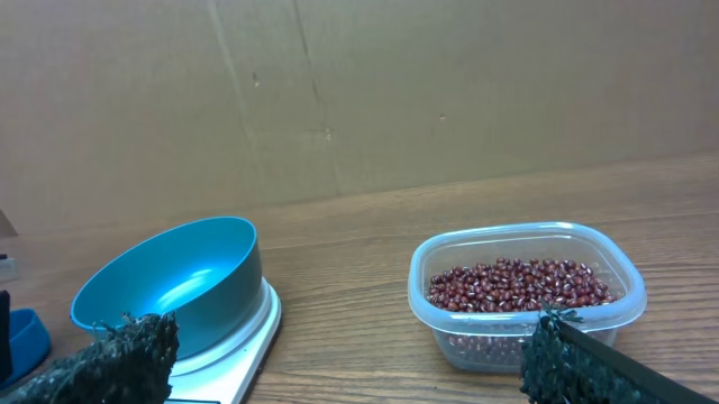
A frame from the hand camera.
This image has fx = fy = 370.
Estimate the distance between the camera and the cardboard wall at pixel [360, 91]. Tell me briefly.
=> Close to 580 millimeters.
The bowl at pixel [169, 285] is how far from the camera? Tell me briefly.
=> About 405 millimeters from the camera.
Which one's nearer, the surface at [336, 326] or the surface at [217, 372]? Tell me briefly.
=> Going with the surface at [217, 372].
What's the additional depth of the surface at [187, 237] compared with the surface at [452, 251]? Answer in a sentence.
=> The surface at [187, 237] sits 77 millimeters further back.
